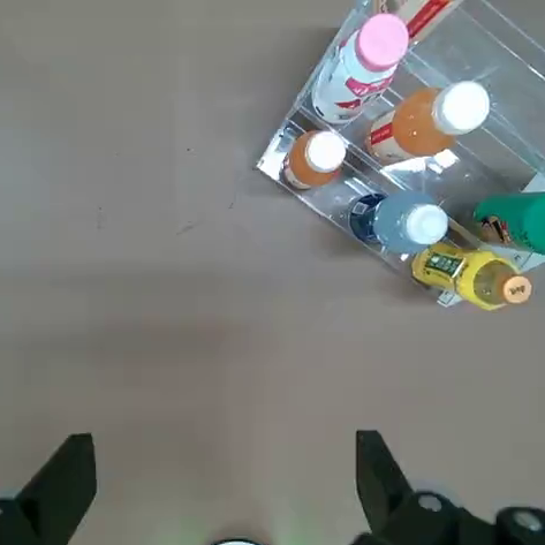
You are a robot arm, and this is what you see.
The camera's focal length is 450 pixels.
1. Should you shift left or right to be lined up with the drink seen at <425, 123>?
Right.
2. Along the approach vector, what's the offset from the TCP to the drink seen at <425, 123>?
25.0 centimetres.
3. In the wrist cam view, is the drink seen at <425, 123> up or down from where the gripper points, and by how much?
16.1 centimetres up.
